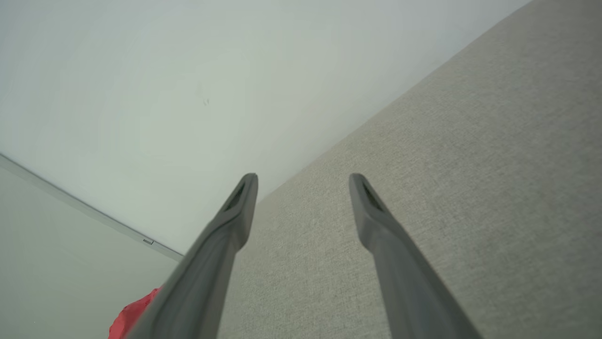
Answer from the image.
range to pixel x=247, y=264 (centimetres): 38.5
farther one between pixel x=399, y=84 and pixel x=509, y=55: pixel x=399, y=84
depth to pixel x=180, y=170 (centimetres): 74.2
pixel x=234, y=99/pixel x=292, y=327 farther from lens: pixel x=234, y=99
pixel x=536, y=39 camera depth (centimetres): 25.5
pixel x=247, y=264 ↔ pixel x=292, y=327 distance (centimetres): 16.6
